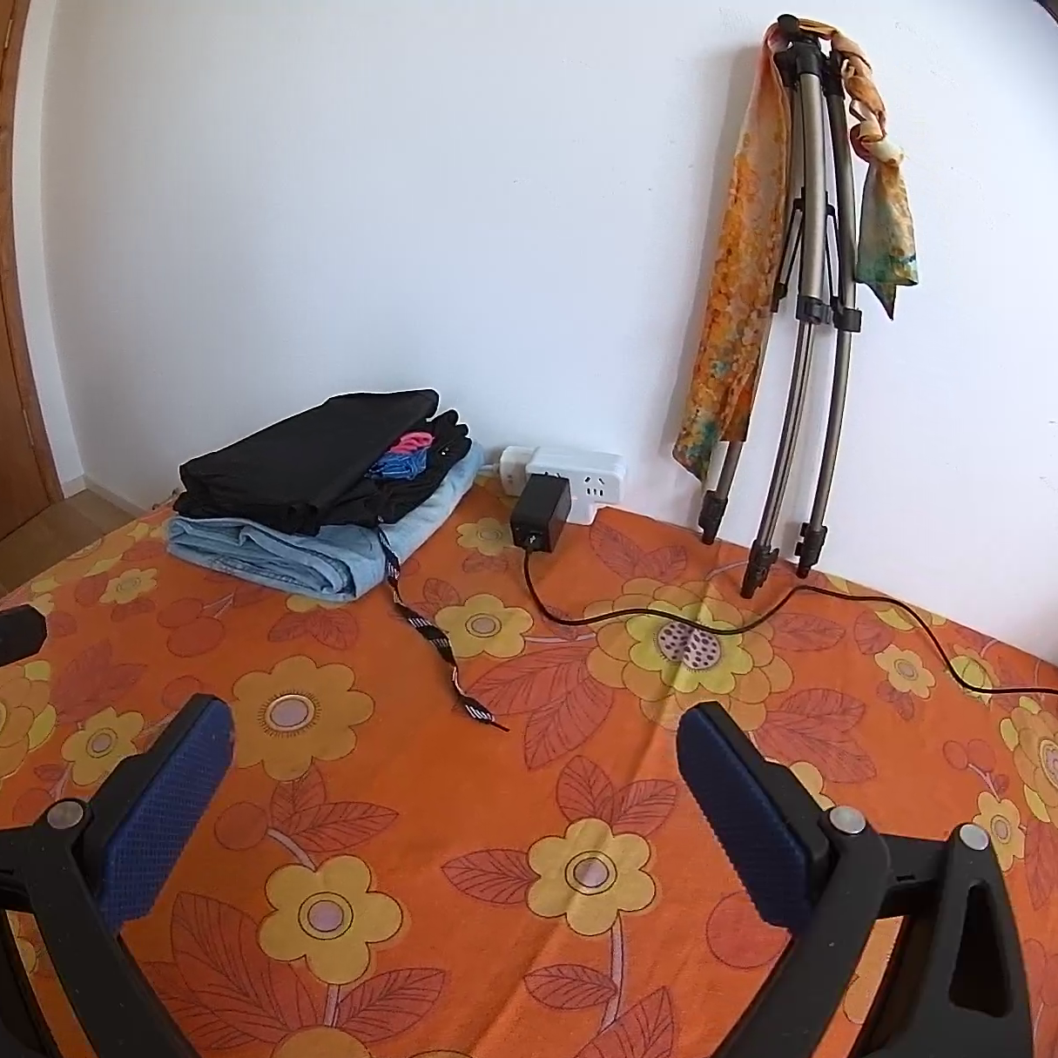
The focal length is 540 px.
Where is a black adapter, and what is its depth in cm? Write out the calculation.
Pixel: (542, 508)
Opposite edges: (526, 549), (554, 475)
Span in pixels = sqrt((554 - 526)^2 + (549 - 475)^2) = 79 px
Physical span ≈ 7.6 cm
Distance = focal length * physical span / span in pixels = 540 * 7.6 / 79 = 51.9 cm
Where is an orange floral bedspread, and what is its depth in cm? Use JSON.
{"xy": [421, 917], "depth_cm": 23.4}
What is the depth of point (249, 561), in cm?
47.0
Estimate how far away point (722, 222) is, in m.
0.354
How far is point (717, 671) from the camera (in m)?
0.365
